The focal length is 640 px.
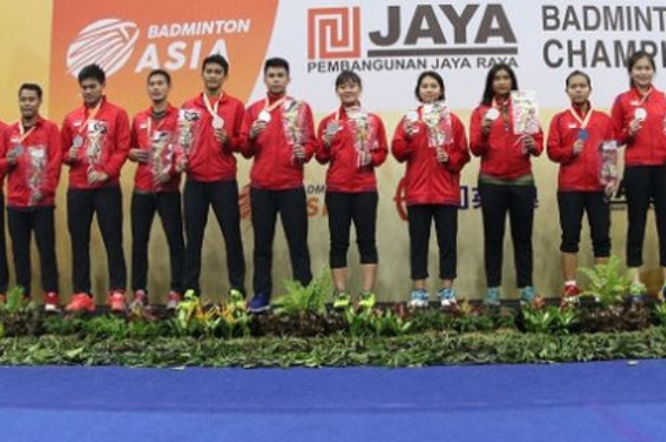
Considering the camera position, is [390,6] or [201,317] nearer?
[201,317]

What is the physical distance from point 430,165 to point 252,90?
5.87 feet

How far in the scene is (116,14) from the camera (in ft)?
18.2

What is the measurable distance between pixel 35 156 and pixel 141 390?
261 centimetres

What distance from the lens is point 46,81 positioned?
5.66 meters

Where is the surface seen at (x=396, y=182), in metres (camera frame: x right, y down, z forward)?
(0.52, -0.31, 5.17)

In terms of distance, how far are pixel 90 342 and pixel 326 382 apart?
1.64 m

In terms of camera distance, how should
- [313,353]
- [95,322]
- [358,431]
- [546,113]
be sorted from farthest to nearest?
[546,113]
[95,322]
[313,353]
[358,431]

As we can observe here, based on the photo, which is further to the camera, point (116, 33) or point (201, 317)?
point (116, 33)

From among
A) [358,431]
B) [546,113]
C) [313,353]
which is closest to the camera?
[358,431]

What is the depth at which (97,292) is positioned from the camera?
217 inches

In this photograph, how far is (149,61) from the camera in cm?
548

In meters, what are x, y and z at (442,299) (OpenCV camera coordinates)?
(0.73, 0.52, 4.28)

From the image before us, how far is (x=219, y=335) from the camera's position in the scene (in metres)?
3.93

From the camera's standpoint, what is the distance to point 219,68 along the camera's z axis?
4592 millimetres

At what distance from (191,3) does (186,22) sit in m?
0.17

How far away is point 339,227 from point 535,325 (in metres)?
1.45

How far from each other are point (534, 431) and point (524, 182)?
2419 millimetres

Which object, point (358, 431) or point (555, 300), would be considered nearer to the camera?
point (358, 431)

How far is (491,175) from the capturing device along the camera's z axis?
4.31 metres

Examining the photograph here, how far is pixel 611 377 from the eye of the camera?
9.35ft

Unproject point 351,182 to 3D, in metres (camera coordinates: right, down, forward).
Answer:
(0.13, -0.26, 4.38)

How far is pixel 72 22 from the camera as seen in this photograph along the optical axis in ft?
18.4
